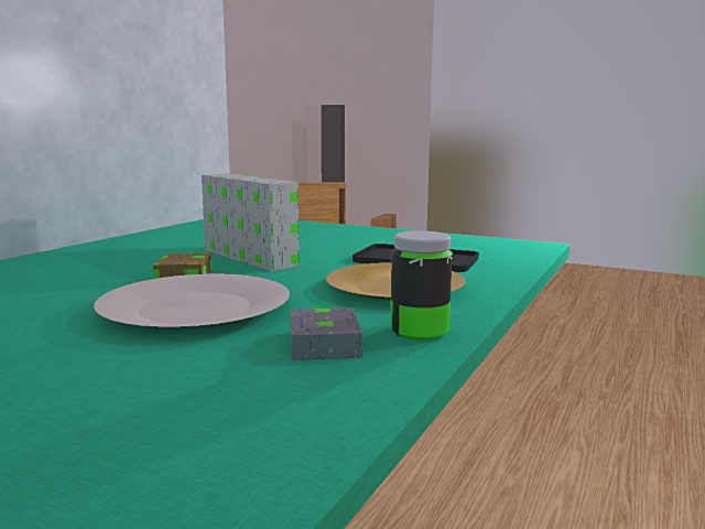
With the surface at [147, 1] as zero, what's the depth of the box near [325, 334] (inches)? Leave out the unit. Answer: -27.3
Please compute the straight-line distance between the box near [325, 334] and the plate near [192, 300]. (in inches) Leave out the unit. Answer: 11.0
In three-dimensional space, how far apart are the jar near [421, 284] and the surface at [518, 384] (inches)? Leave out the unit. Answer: 89.1
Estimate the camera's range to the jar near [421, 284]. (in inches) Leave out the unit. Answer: 26.7
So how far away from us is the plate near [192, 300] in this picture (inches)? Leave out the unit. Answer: 33.1
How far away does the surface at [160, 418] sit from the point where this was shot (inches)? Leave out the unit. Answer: 20.3
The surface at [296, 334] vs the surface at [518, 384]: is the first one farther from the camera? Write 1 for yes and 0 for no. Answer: 0
